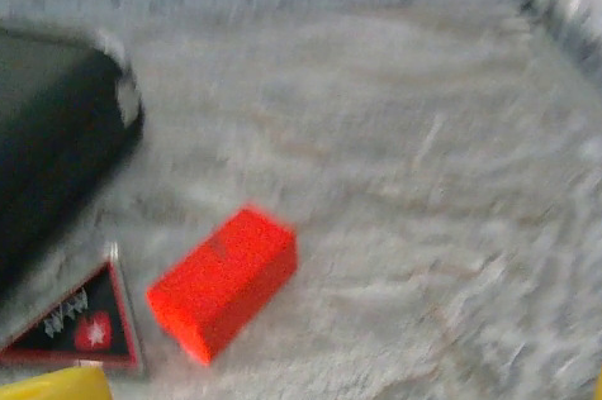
In the real world, how wide is the small red block at [222, 281]? (Unit: centimeters) A rough figure will do. Tell me briefly.
The width of the small red block at [222, 281] is 4 centimeters.
Please determine how far apart the black-and-red triangular tag at [75, 329] and the small red block at [222, 281] are. (Unit: centimeters) A rough figure will do. Tell me briefly.
The black-and-red triangular tag at [75, 329] and the small red block at [222, 281] are 7 centimeters apart.
What's the physical length of the small red block at [222, 281]? (Unit: centimeters) A rough figure will do. Tell me briefly.
A ruler laid along the small red block at [222, 281] would read about 6 centimeters.
Please tell me the depth of the small red block at [222, 281] as seen from the camera. (Unit: centimeters) A rough figure will do. Tell me briefly.
Measured from the camera, the small red block at [222, 281] is 20 centimeters away.
